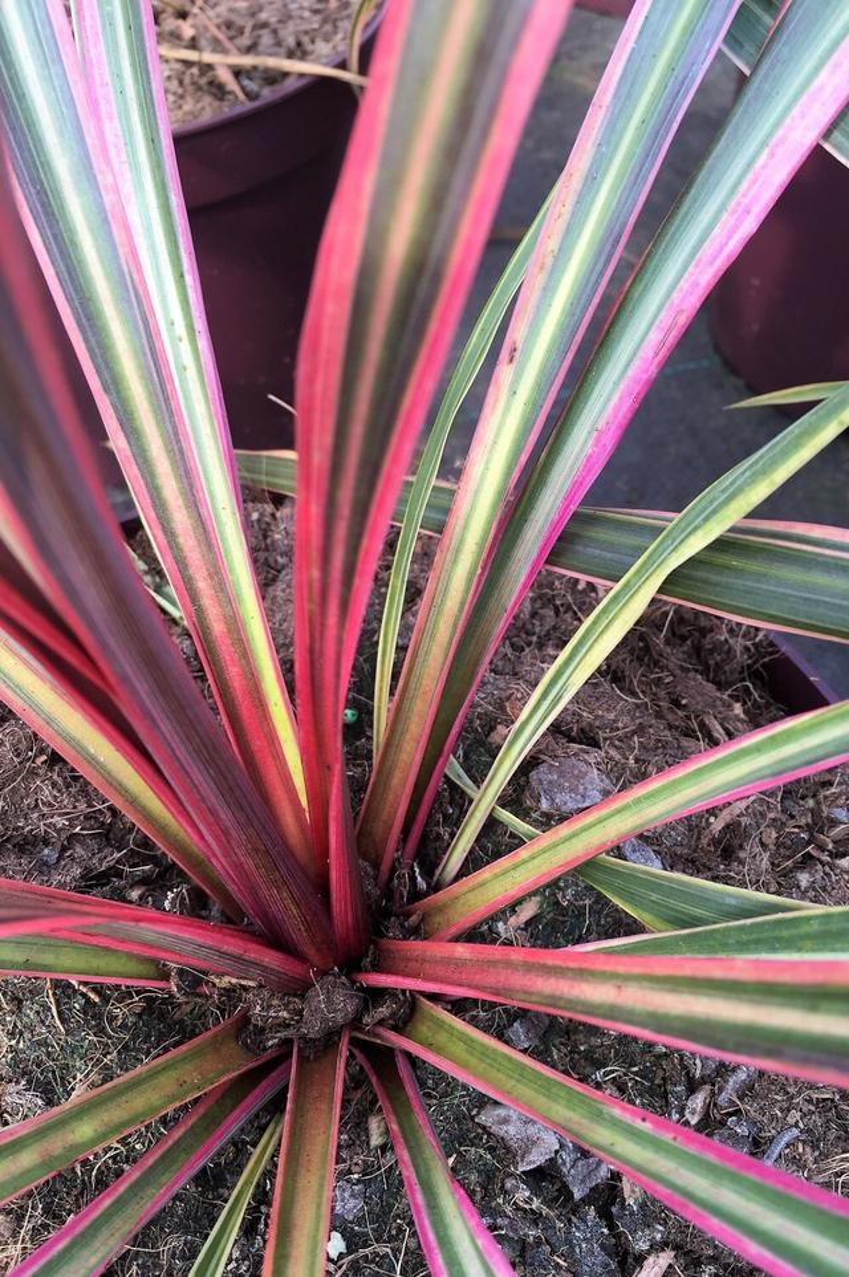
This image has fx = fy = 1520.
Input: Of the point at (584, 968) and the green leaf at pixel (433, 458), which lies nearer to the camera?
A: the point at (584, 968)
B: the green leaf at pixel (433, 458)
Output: A
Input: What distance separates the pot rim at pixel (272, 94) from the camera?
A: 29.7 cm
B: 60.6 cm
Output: B
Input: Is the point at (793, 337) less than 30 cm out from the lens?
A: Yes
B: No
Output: B
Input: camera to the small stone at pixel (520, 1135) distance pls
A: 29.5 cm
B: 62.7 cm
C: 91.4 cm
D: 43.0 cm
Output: D
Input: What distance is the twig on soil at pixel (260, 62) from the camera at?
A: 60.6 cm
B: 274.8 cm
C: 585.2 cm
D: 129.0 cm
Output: A
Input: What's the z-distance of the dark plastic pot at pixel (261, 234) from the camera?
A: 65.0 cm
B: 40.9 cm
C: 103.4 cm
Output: A
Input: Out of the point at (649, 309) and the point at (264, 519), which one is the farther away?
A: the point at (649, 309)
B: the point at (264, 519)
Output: B
